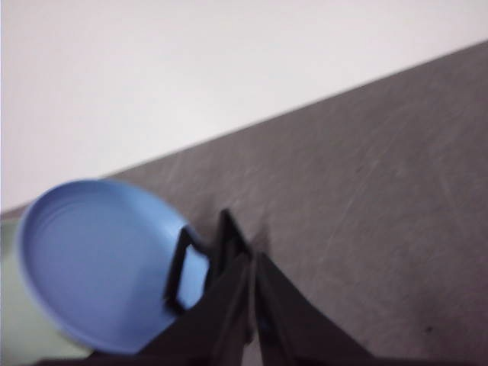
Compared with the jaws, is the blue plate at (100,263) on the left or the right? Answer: left
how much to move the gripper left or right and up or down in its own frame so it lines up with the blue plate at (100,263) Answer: 151 mm left / 130 mm down
